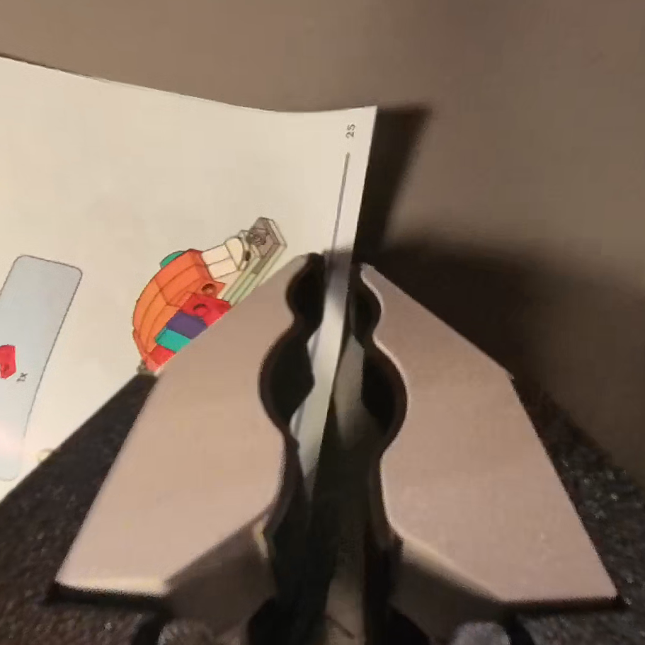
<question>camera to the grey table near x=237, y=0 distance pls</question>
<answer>17.5 centimeters.</answer>
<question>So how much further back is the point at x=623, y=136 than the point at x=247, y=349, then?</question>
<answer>6.2 centimeters.</answer>
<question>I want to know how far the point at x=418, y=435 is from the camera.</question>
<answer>8.4 centimeters.</answer>
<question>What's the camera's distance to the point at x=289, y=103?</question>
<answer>16.7 centimeters.</answer>
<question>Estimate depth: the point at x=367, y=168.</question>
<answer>15.7 centimeters.</answer>
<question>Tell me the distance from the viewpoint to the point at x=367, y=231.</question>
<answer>15.8 centimeters.</answer>
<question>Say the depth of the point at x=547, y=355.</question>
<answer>15.0 centimeters.</answer>
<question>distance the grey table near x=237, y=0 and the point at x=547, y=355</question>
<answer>13.9 centimeters.</answer>
